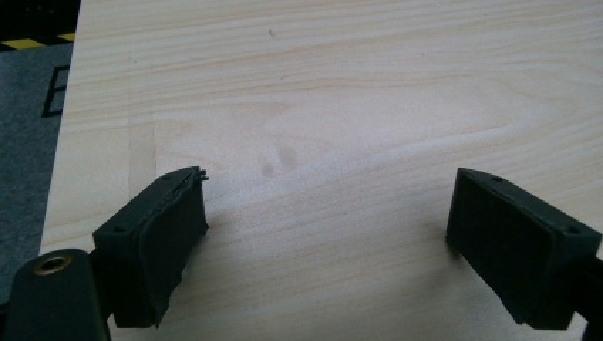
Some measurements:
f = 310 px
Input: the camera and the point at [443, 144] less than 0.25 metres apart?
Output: yes
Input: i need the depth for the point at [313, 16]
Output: around 0.152 metres
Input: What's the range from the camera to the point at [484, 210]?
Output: around 0.076 metres
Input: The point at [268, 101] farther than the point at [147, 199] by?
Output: around 0.053 metres
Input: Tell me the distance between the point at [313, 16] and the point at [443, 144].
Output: around 0.090 metres
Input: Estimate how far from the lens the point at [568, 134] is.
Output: around 0.119 metres
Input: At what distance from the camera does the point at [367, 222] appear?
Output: around 0.102 metres
